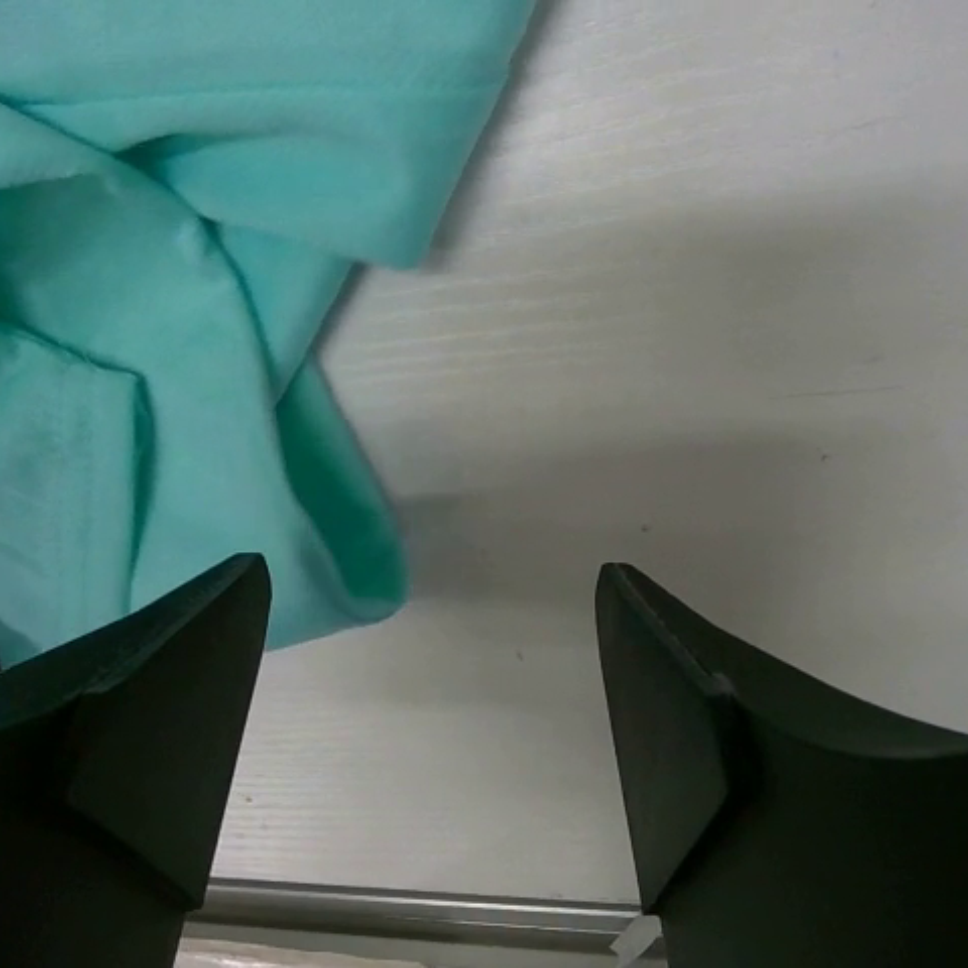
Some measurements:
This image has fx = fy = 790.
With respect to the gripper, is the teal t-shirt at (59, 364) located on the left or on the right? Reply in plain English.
Relative to my fingers, the teal t-shirt at (59, 364) is on my left.

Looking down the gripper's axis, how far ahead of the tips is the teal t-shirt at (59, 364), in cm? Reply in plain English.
For the fingertips to be even with the teal t-shirt at (59, 364), the arm must advance 5.7 centimetres.

